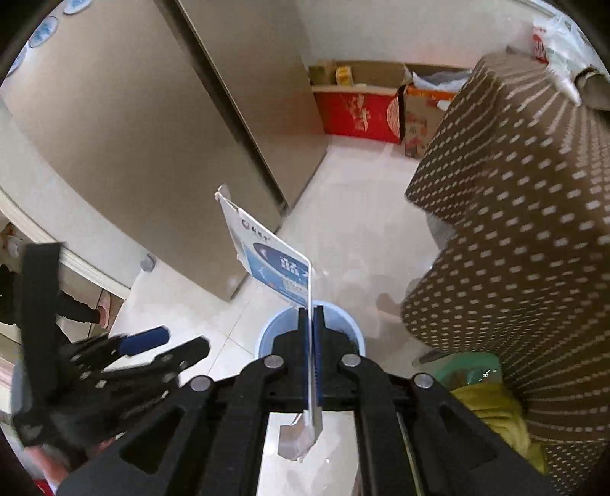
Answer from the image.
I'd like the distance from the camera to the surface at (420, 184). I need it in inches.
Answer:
roughly 10.9 in
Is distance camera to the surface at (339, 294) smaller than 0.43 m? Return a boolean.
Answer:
false
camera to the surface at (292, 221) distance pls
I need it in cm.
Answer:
roughly 98.1 cm
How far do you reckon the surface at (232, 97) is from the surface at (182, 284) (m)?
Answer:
roughly 0.819 m
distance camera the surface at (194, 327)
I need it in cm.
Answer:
roughly 85.6 cm
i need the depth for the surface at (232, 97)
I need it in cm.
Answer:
roughly 53.6 cm
